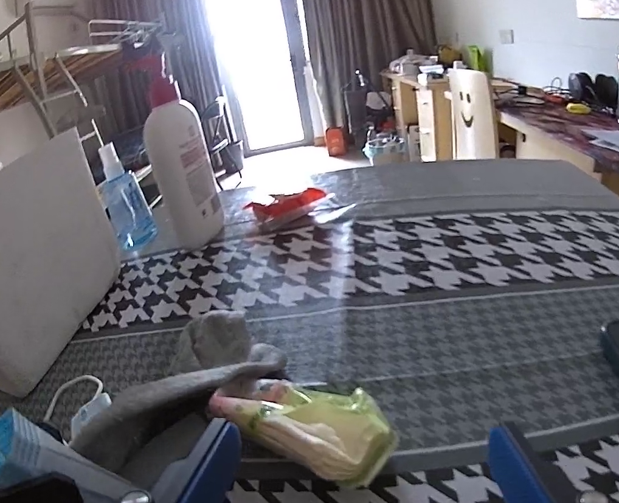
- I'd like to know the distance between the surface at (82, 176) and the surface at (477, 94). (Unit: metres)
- 0.948 metres
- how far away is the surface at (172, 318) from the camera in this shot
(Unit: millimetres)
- 269 millimetres
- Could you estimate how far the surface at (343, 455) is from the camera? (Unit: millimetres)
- 112 millimetres
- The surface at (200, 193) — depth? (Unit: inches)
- 13.9 inches
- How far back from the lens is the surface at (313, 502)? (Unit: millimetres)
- 128 millimetres
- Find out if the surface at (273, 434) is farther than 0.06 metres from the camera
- yes
